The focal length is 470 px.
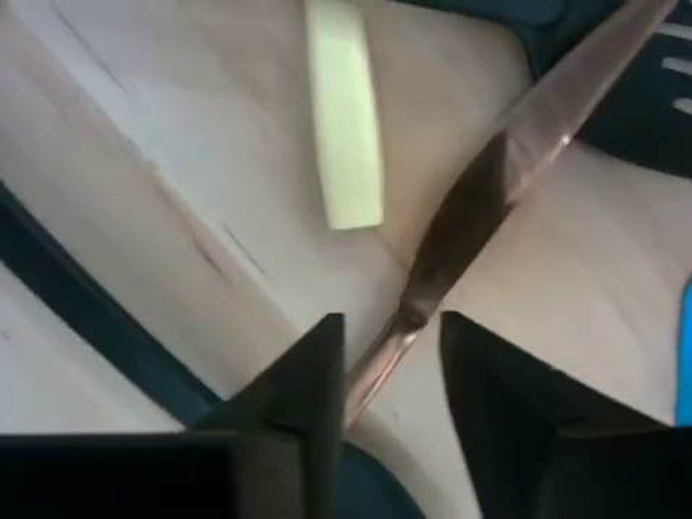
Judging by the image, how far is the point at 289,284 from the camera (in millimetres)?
166

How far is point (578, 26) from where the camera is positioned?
0.408 ft

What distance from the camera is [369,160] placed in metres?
0.14

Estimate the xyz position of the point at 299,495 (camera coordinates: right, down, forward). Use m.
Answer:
(-0.006, 0.031, 0.061)

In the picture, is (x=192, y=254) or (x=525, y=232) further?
(x=192, y=254)

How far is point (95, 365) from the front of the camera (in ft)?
0.61

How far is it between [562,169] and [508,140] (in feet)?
0.08

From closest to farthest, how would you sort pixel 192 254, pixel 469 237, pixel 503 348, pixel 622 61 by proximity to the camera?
pixel 503 348 < pixel 622 61 < pixel 469 237 < pixel 192 254

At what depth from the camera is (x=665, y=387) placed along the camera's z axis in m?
0.15

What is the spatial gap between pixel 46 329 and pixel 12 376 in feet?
0.10

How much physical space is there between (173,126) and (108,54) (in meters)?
0.03

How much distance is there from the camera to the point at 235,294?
17.0 cm

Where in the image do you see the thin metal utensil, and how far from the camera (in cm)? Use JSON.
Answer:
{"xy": [476, 229], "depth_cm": 14.3}

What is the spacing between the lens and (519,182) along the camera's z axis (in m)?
0.13

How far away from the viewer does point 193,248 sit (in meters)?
0.17

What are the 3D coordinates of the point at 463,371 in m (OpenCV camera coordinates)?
(0.022, 0.021, 0.087)

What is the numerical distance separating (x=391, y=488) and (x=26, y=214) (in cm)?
16.7

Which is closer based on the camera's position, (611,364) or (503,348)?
(503,348)
